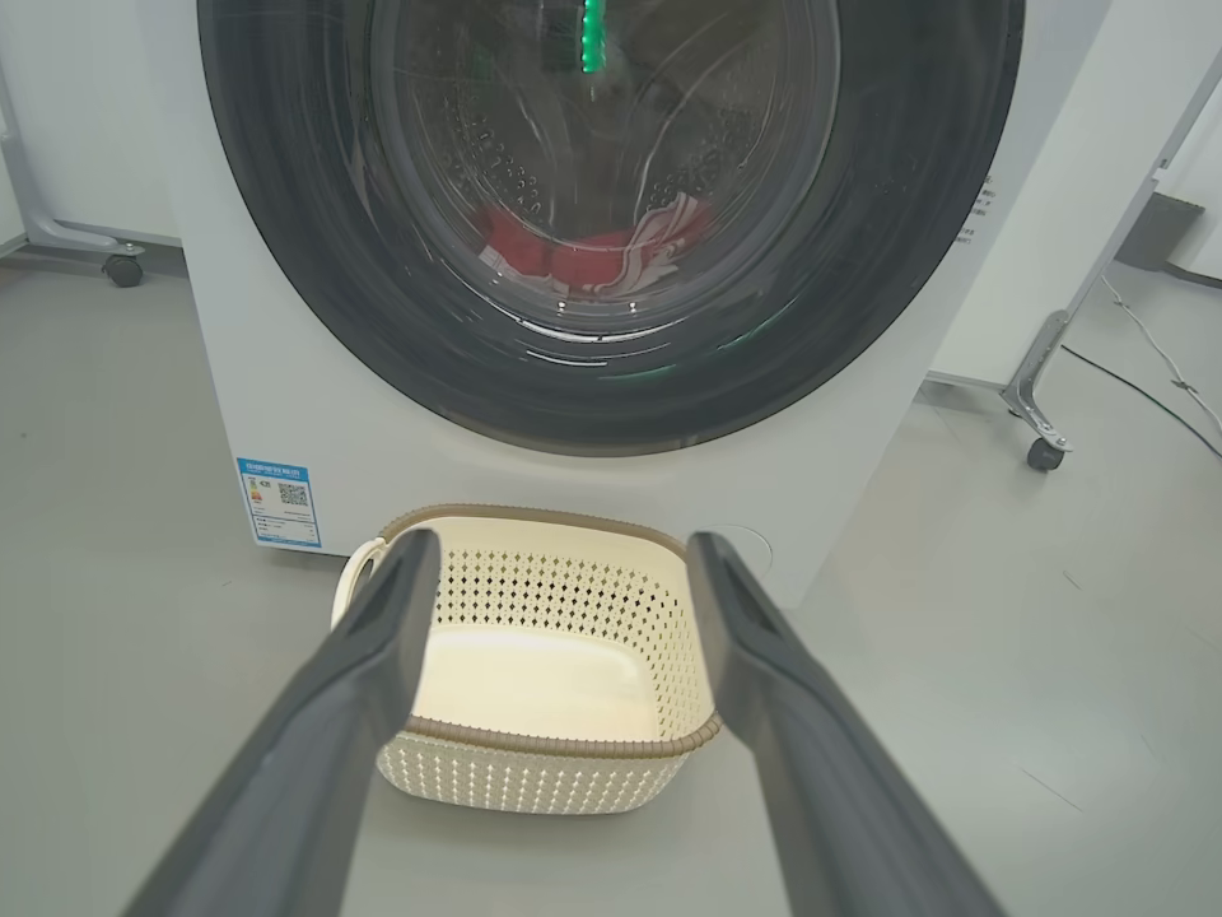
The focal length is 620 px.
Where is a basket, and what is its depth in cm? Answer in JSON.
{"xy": [549, 590], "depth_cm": 55.5}
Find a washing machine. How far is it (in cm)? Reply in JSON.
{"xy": [588, 227], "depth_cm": 47.4}
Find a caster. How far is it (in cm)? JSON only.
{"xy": [124, 271], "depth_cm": 91.9}
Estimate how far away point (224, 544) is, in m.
0.614
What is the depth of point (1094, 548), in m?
0.843
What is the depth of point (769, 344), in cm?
41.9
